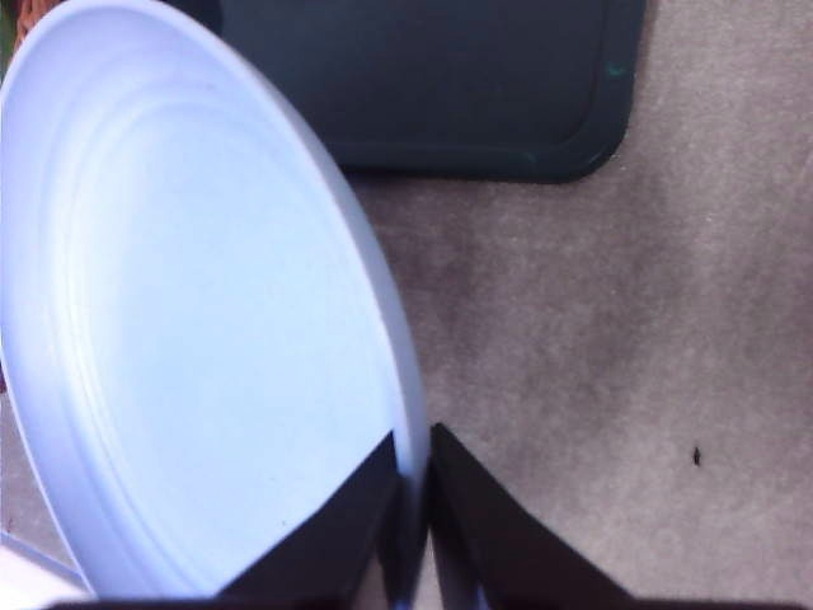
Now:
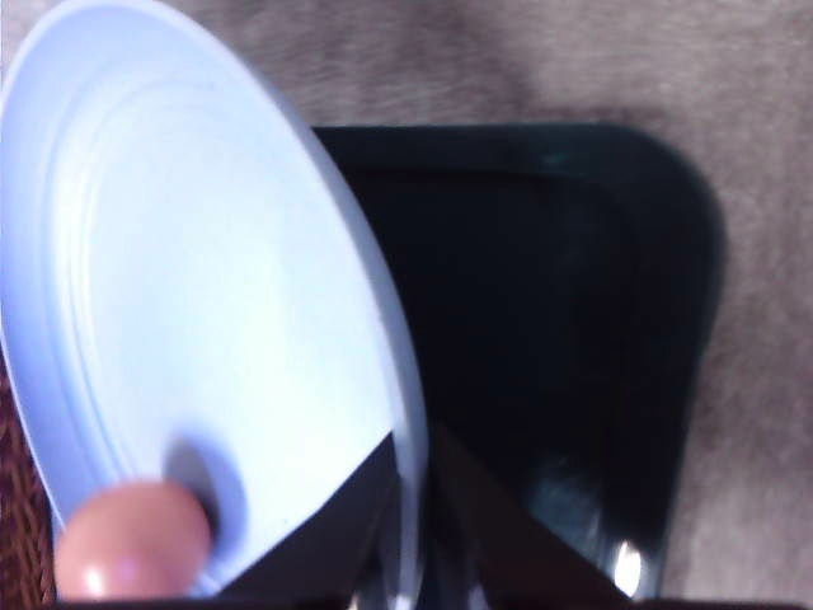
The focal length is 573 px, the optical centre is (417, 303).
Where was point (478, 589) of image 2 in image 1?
on the gripper
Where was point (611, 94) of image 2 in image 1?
out of view
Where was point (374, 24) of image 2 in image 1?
out of view
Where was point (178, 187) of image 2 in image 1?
out of view
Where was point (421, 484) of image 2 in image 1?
on the gripper
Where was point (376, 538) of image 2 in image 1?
on the gripper
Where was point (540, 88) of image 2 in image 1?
out of view
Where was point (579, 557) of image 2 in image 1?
on the gripper
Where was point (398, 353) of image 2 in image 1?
moved
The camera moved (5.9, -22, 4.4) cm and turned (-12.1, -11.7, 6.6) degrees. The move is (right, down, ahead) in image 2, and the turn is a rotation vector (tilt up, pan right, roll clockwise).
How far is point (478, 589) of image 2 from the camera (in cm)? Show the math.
Same point in image 1: it moves with the camera, so can't triangulate
Depth by eye: about 7.0 cm
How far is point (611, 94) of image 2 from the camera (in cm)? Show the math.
Same point in image 1: out of view, so can't triangulate
Depth by eye: about 11.1 cm
